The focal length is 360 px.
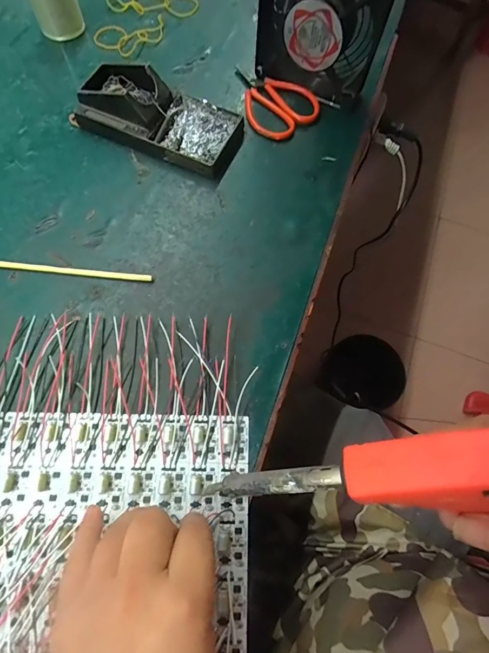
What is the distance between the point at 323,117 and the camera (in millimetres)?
401

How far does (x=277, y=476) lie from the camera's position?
0.212 metres

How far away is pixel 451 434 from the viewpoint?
0.168 m

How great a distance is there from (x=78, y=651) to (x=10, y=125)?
0.457 metres

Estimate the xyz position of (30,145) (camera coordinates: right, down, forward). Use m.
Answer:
(-0.222, -0.188, 0.370)

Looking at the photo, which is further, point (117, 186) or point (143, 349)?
point (117, 186)

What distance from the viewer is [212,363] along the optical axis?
0.968 feet

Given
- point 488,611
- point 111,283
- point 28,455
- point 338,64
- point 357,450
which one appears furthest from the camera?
point 338,64

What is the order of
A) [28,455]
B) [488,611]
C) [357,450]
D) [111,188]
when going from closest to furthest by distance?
[357,450] < [488,611] < [28,455] < [111,188]

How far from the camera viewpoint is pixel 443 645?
21.8 centimetres

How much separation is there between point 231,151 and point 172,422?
0.280 m

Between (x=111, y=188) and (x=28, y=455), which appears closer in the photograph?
(x=28, y=455)

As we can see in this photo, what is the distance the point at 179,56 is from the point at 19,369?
40.0 centimetres

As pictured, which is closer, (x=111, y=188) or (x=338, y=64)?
(x=111, y=188)

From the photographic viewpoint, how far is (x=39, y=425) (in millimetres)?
274

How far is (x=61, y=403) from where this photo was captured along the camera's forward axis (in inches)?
11.08

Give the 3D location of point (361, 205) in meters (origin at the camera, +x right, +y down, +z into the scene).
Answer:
(0.202, -0.208, 0.615)

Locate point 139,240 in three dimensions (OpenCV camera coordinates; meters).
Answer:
(-0.099, -0.081, 0.337)

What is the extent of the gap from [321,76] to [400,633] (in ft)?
1.618

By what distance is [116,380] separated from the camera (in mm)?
290

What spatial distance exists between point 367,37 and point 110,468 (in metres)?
0.474

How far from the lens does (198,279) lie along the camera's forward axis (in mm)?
326

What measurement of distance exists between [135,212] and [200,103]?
147 millimetres
